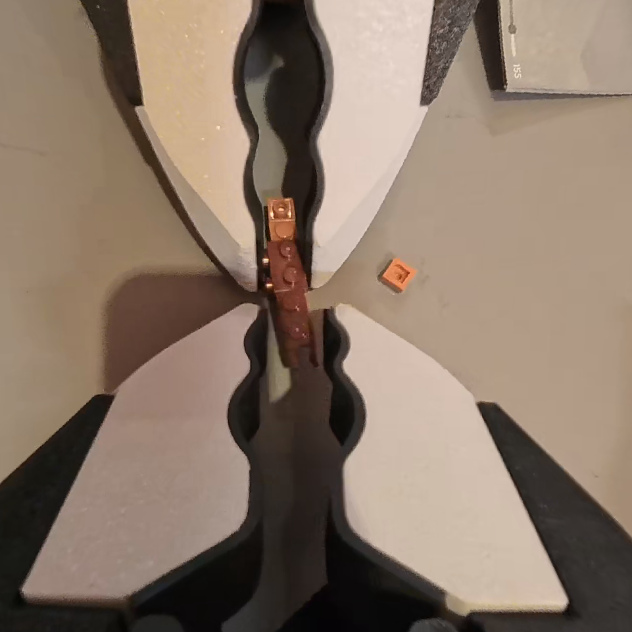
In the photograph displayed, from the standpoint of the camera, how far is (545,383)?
6.70 inches

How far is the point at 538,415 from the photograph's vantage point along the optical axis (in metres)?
0.167

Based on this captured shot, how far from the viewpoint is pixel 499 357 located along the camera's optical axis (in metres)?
0.170

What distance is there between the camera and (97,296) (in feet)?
0.515

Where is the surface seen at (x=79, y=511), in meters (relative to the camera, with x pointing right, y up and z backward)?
(-0.033, -0.027, -0.070)

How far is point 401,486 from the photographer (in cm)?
7.8

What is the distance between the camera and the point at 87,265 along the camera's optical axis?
6.25 inches

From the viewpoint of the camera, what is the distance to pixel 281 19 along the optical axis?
0.629 feet

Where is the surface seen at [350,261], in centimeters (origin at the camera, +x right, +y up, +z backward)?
(1.0, 1.6, -17.2)

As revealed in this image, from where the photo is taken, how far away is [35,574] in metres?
0.062

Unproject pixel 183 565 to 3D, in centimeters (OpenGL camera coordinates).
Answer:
(-1.7, -3.2, -6.4)

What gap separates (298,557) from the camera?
14.5 centimetres
